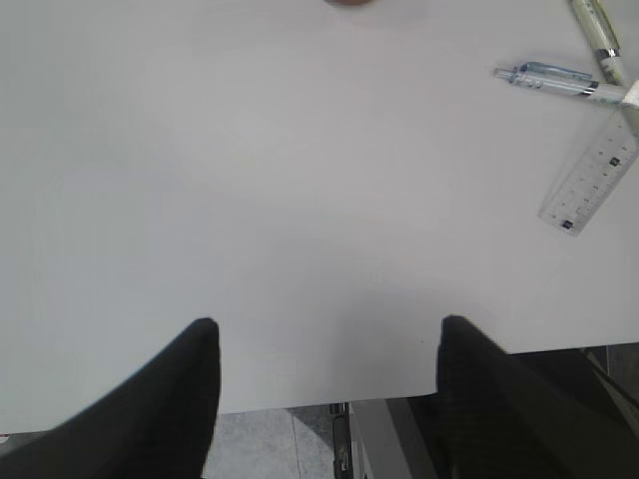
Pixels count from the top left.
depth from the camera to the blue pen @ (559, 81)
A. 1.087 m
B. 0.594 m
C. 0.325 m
C.
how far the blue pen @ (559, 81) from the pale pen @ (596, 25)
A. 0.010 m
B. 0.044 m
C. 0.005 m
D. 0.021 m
B.
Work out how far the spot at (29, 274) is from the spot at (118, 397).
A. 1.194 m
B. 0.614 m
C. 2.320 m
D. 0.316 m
D.
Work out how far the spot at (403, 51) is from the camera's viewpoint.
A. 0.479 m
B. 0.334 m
B.
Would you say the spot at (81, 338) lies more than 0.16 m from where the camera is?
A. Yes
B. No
A.
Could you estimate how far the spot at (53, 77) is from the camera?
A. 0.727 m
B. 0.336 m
B.
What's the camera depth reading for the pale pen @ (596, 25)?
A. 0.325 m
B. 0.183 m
A.
